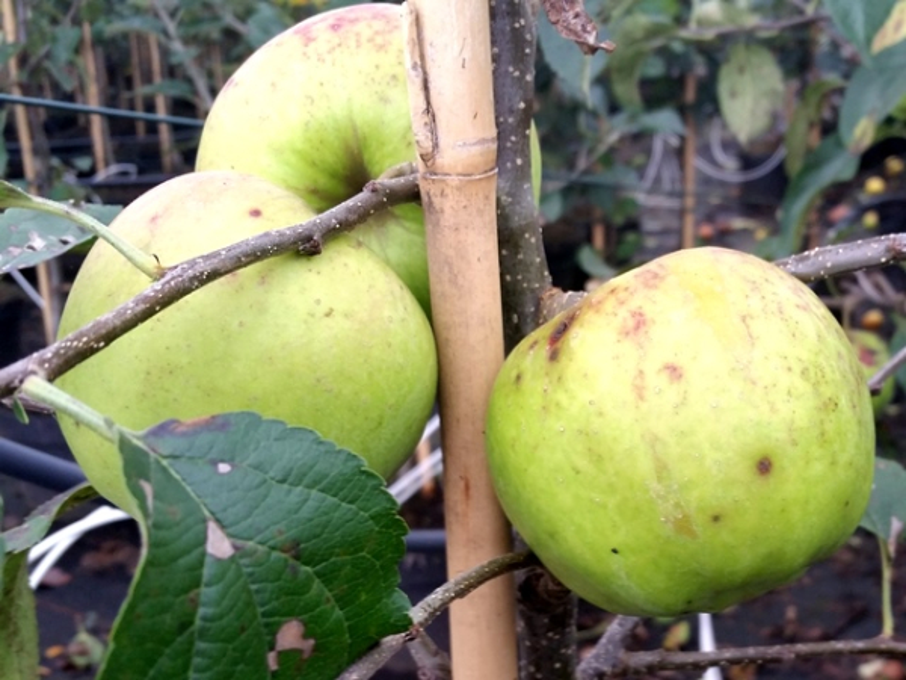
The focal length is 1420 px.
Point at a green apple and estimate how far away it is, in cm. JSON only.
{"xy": [683, 435], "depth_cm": 29.9}
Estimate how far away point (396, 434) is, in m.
0.318
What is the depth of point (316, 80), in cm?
34.4
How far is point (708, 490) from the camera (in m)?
0.300
